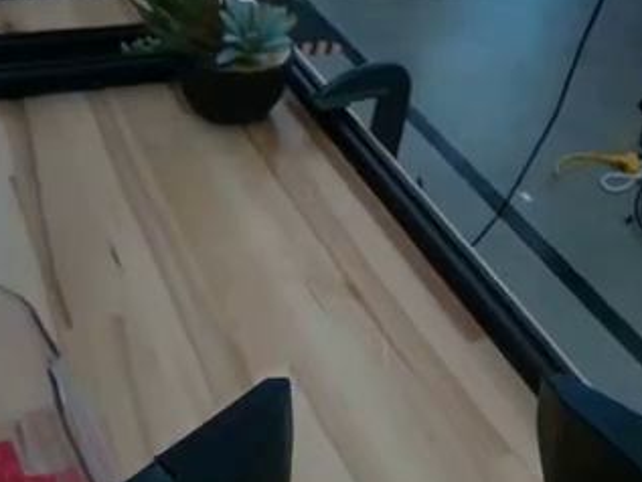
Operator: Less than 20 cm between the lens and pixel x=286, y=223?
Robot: Nope
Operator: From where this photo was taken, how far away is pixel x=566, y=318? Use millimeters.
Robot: 1693
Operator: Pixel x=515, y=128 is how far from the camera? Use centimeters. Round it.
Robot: 244
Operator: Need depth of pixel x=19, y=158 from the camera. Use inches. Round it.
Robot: 20
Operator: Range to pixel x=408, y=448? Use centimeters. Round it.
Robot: 35
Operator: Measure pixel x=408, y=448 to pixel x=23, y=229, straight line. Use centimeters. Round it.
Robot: 28
